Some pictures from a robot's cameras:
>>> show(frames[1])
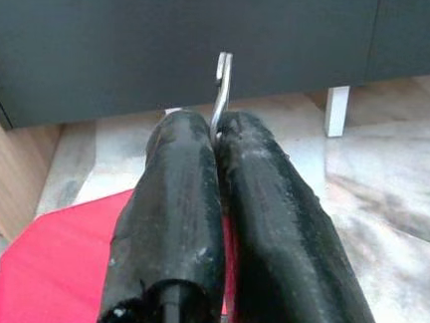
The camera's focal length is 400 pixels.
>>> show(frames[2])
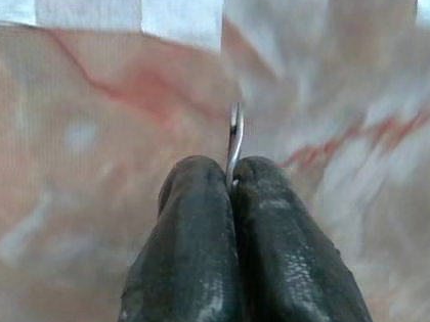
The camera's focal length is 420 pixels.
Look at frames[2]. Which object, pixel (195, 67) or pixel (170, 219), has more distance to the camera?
Pixel (195, 67).
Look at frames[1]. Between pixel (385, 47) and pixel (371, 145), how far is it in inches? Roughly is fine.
Around 12 inches.
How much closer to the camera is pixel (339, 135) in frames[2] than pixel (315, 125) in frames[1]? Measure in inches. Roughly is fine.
35 inches.
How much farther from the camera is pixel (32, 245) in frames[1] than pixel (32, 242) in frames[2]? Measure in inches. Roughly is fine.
7 inches.
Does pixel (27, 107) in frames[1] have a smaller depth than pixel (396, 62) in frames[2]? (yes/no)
No.
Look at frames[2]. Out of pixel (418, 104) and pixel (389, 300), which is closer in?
Pixel (418, 104).
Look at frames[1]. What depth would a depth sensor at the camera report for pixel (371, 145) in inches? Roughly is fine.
Around 40 inches.
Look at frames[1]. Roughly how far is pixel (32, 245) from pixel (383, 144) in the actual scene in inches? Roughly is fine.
Around 35 inches.
